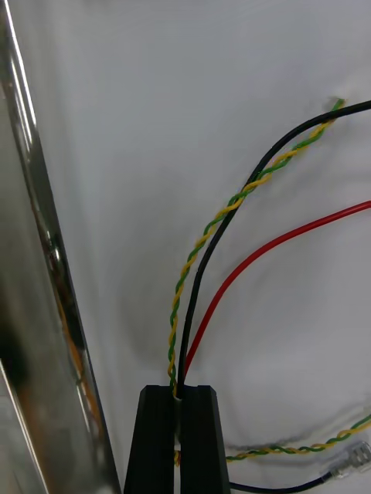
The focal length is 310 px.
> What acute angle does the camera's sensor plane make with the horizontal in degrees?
20
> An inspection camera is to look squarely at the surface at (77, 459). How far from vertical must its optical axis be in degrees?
64
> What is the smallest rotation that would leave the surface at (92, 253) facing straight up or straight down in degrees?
0
